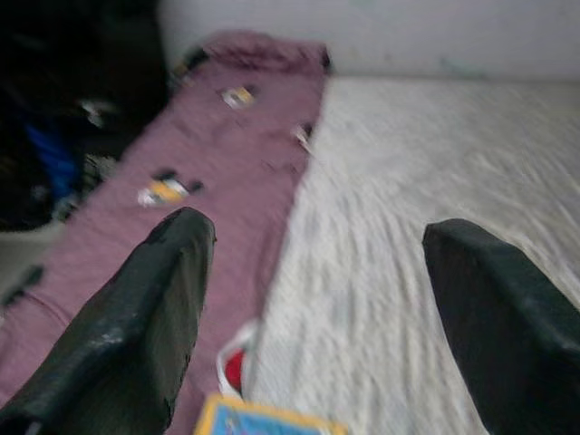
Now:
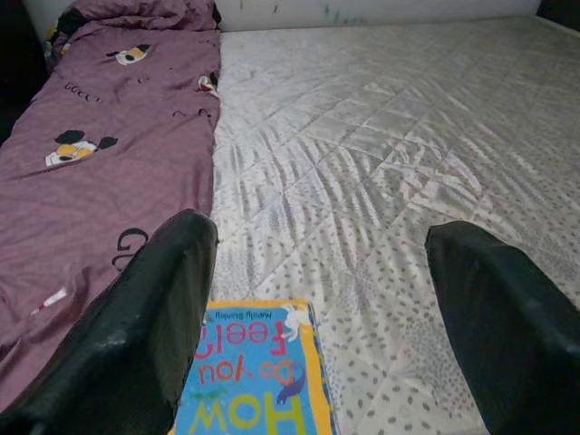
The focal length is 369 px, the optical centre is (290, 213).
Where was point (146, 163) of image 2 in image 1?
[222, 217]
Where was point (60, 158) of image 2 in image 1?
[150, 195]
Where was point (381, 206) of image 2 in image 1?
hidden
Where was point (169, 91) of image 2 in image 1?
[263, 139]
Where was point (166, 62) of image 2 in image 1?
[267, 106]
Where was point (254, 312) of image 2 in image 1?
[285, 427]
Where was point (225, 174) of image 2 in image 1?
[295, 242]
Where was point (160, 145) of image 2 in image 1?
[240, 198]
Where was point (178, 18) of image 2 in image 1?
[288, 62]
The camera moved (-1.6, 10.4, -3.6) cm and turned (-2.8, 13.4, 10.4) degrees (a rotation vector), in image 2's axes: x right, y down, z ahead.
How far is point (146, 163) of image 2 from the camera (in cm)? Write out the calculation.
In image 1: (222, 217)
Lens distortion: small
Corrected for the turn = (222, 217) rotated by (2.8, -13.4, -10.4) degrees = (128, 220)
Parallax in y = 220 - 163 = 57 px
Pixels from centre = 220 - 213 = 7 px
Depth = (focal length * move down - pixels from centre * move ahead) / parallax = (369 * 10.4 - 7 * (-3.6)) / 57 = (3837.6 - (-25.2)) / 57 = 3862.8 / 57 = 67.8 cm
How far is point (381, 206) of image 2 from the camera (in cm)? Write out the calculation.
In image 1: hidden, so can't triangulate
Estimated depth: about 61.8 cm
